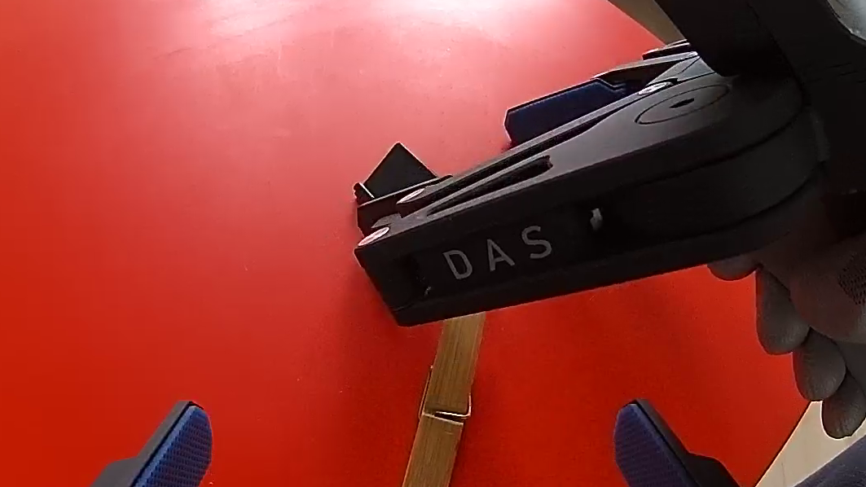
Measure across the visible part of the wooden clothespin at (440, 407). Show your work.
Actual span ≈ 1.4 cm
Edge pixels: (421, 403), (469, 415)
Span in the image = √((469 − 421)² + (415 − 403)²) = 49 px
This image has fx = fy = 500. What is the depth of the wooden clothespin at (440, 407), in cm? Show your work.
Depth = focal length × actual span / span in the image = 500 × 1.4 / 49 = 14.3 cm
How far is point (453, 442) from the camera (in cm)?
13.2
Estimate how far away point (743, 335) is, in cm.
17.0
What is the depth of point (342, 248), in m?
0.171
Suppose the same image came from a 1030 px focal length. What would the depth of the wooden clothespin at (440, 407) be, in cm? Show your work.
Depth = focal length × actual span / span in the image = 1030 × 1.4 / 49 = 29.4 cm
